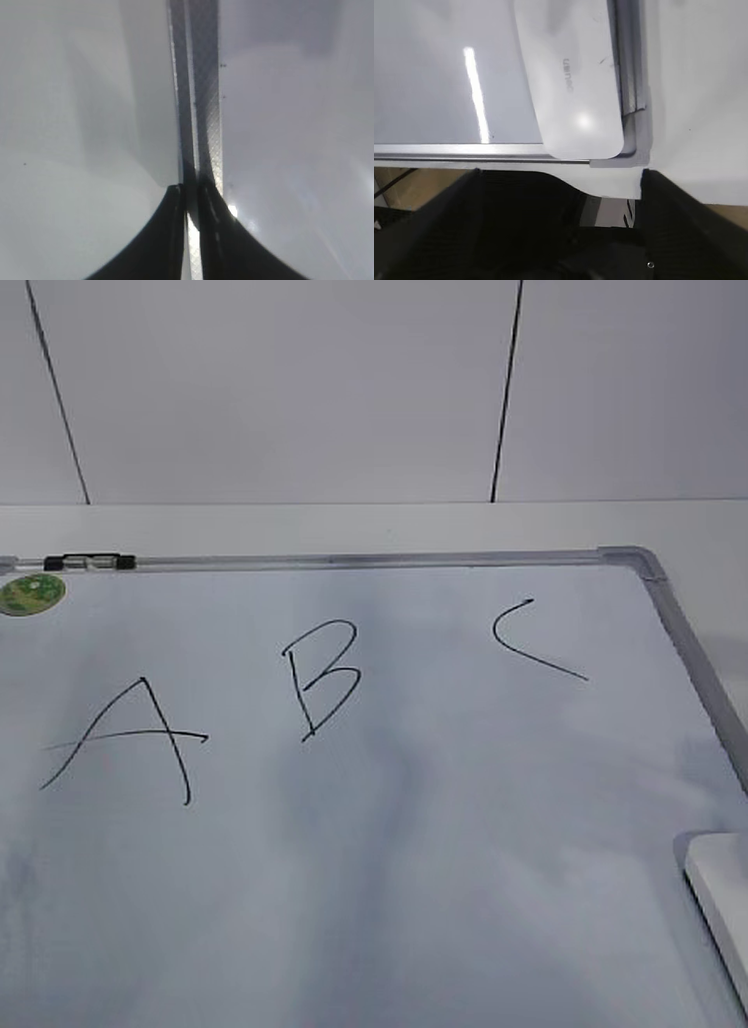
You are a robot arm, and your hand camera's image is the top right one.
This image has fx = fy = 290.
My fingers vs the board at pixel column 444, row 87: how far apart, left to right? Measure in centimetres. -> Relative to the jaws, the side-to-side position of the board at pixel column 444, row 87 is 10.2 cm left.
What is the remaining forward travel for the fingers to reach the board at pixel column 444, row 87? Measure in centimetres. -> The approach-axis offset between the TCP and the board at pixel column 444, row 87 is 15.9 cm.
